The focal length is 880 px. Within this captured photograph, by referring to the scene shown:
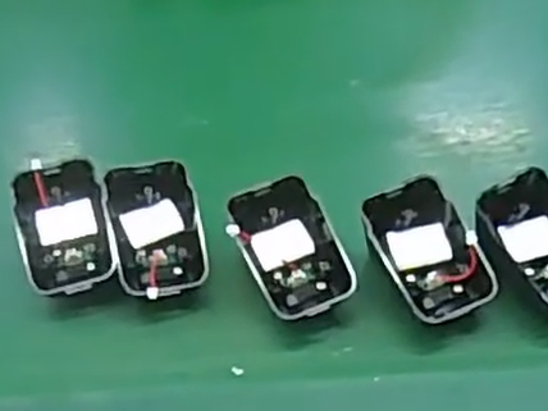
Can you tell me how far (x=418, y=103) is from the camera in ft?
2.415

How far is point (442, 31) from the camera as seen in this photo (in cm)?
73.0

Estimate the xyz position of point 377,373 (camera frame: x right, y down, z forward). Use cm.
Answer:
(4.6, 7.6, 39.4)

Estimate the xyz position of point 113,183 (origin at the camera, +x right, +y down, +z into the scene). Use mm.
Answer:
(-80, -11, 441)

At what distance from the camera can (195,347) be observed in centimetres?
42.9

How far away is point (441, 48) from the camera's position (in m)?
0.734

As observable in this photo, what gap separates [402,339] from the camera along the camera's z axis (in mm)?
425

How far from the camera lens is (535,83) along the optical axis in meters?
0.751

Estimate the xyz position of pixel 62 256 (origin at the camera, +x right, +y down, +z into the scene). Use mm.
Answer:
(-106, 26, 444)

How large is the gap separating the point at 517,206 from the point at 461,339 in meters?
0.069

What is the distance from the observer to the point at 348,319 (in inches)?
17.19

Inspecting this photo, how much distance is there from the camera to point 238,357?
420 millimetres

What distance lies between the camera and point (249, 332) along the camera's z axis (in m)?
0.434
